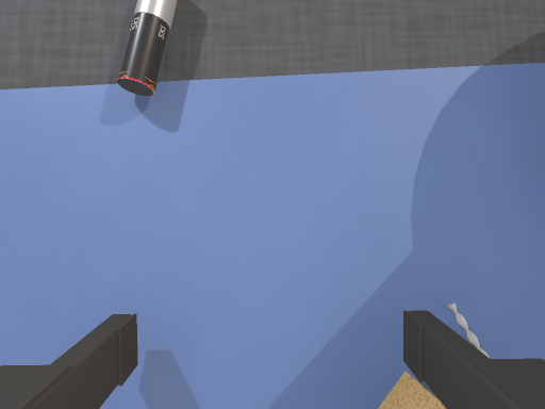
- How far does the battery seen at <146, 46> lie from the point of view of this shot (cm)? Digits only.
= 13.7
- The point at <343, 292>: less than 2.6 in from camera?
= no
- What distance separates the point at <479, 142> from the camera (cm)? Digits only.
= 14.8
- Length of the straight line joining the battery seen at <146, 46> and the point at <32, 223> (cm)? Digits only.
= 8.2
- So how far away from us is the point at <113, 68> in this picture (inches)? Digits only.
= 6.0
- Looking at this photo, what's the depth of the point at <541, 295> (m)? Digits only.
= 0.140
